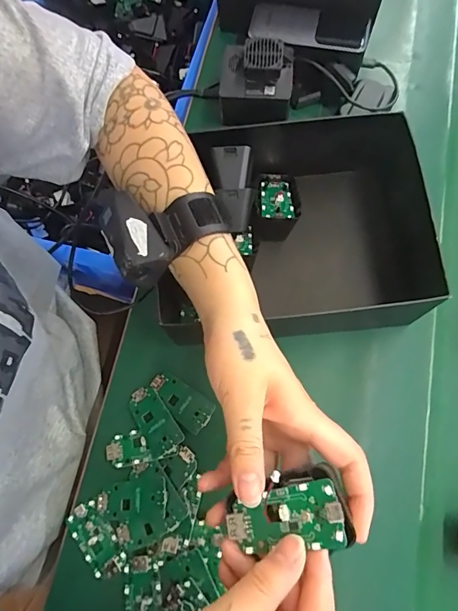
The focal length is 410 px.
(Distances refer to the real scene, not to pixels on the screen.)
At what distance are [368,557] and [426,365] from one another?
0.182m

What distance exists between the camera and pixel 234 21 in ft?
1.669

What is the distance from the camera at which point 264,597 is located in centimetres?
19.1

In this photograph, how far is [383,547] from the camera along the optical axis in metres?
0.366

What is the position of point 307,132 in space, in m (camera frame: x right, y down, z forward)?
(0.075, -0.165, 0.387)

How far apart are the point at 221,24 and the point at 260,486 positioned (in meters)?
0.547

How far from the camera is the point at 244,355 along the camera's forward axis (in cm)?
24.3

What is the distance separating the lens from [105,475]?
0.364 meters

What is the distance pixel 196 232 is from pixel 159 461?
21.1 cm

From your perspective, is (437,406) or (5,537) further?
(437,406)

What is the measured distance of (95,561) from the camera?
13.66 inches

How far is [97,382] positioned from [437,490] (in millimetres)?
356

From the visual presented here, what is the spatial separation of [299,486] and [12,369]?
0.204m

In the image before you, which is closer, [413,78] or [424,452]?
[424,452]

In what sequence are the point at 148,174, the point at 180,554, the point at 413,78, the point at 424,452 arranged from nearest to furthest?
the point at 148,174 → the point at 180,554 → the point at 424,452 → the point at 413,78

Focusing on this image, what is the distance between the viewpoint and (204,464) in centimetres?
36.3

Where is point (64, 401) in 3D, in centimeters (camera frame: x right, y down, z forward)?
(-16.5, 9.6, 40.7)

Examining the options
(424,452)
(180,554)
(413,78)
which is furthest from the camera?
(413,78)

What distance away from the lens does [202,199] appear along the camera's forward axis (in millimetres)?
289

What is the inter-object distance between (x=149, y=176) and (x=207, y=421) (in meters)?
0.218

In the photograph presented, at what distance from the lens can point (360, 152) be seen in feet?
1.337

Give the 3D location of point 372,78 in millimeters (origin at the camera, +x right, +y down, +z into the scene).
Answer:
(165, -260, 466)

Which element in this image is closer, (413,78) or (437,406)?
(437,406)
